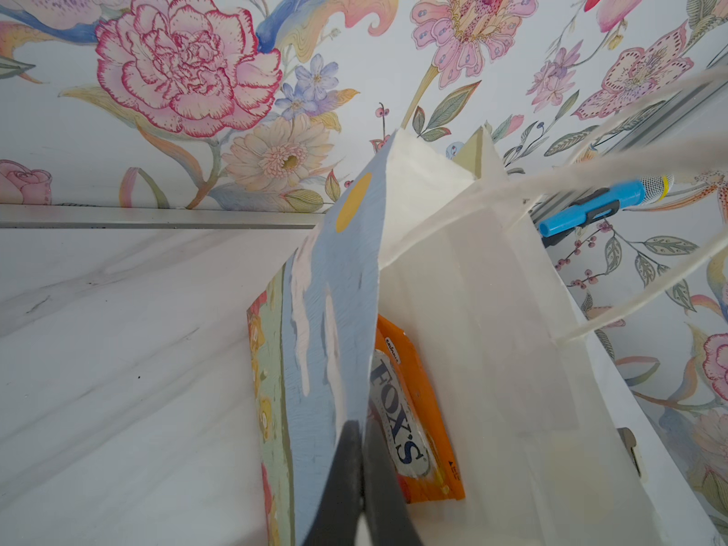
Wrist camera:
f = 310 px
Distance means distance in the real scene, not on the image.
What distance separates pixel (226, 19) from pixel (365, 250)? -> 28.5 cm.
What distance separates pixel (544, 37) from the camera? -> 38.3 cm.
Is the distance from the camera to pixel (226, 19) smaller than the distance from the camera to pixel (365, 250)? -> No.
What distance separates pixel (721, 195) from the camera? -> 52.3 cm.
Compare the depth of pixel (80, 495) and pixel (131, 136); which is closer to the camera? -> Pixel (80, 495).
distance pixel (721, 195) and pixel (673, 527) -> 50.2 cm.
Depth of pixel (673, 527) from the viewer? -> 47.0 cm.
